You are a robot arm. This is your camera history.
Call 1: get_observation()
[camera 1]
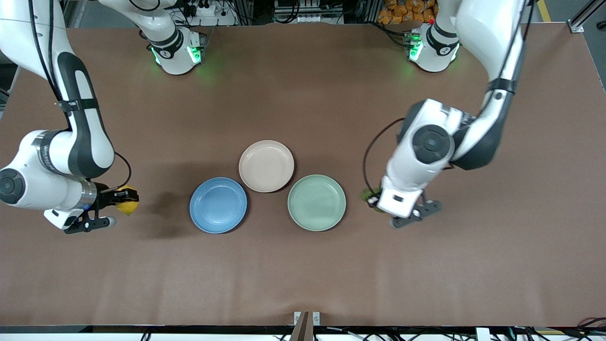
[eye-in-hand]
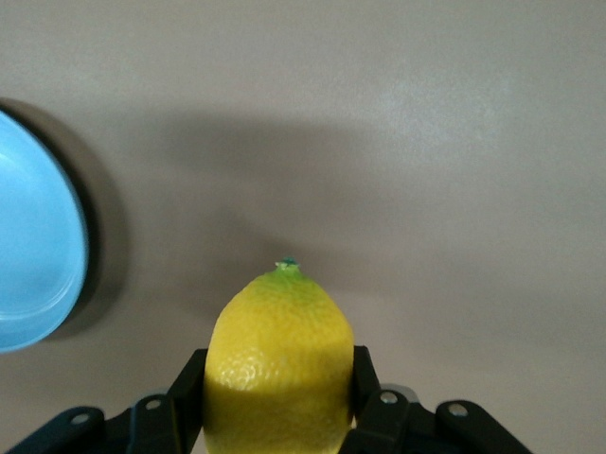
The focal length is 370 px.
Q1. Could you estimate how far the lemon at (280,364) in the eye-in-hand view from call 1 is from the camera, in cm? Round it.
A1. 12

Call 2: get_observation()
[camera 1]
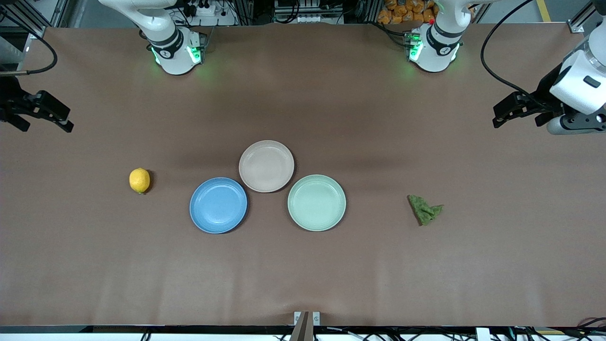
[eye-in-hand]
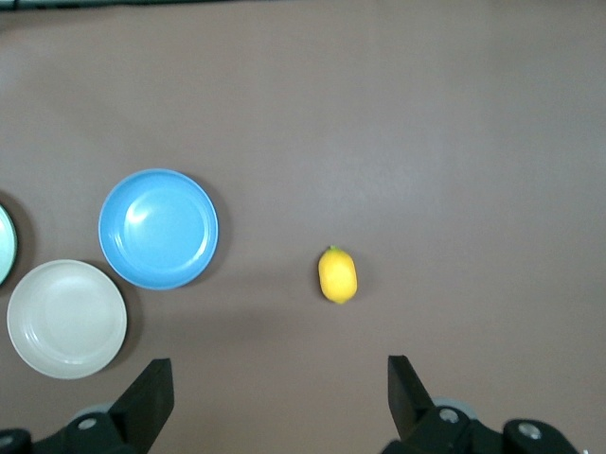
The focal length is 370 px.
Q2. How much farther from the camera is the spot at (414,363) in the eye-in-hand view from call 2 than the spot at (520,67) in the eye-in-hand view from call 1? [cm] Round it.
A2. 40

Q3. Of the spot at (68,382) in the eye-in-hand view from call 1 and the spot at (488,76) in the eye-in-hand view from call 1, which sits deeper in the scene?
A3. spot at (68,382) in the eye-in-hand view from call 1

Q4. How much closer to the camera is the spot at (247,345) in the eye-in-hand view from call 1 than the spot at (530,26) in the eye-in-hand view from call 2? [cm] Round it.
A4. 49

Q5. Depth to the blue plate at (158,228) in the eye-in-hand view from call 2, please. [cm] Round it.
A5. 62

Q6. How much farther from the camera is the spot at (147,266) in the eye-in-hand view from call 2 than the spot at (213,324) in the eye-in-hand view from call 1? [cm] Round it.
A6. 32

